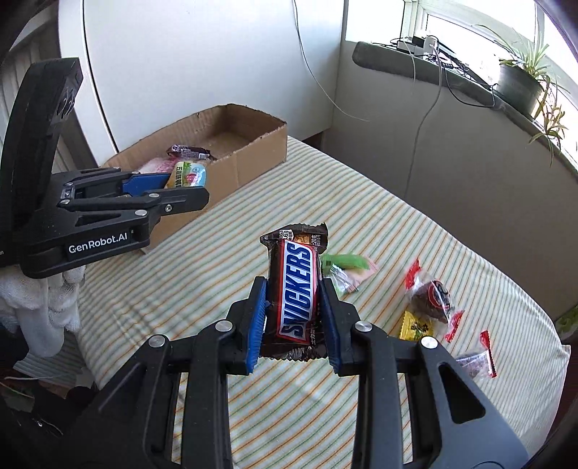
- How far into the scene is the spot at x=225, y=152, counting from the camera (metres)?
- 0.341 metres.
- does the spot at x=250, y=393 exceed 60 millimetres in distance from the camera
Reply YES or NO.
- YES.
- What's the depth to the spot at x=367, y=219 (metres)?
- 0.261 metres.
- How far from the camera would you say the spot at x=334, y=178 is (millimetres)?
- 309 millimetres.
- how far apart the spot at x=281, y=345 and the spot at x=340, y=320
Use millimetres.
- 34 millimetres.
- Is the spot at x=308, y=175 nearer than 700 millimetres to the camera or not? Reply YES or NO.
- YES.
